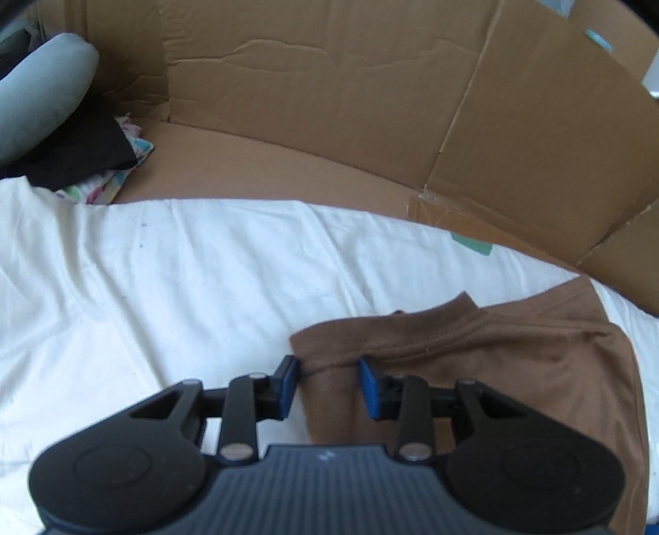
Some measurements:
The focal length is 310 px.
The camera is separated from the brown garment at (494, 361) by 143 millimetres.
Between the point at (111, 332) and the white sheet at (164, 268), the greater distance from the camera belongs to the white sheet at (164, 268).
Of the point at (342, 204) and the point at (335, 275), the lower depth value goes to the point at (335, 275).
The point at (273, 435) and the black cloth at (82, 157) differ in depth, and the closer of them is the point at (273, 435).
Of the point at (154, 316) and the point at (392, 366), the one nearer the lens is the point at (392, 366).
In the real scene, the brown garment at (494, 361) and the white sheet at (164, 268) are separated by 206 millimetres, point to point.
Relative to the camera, the point at (149, 191) sits at a depth of 243 millimetres.
The distance separating the black cloth at (82, 157) and the point at (392, 366) is roughly 301 millimetres.
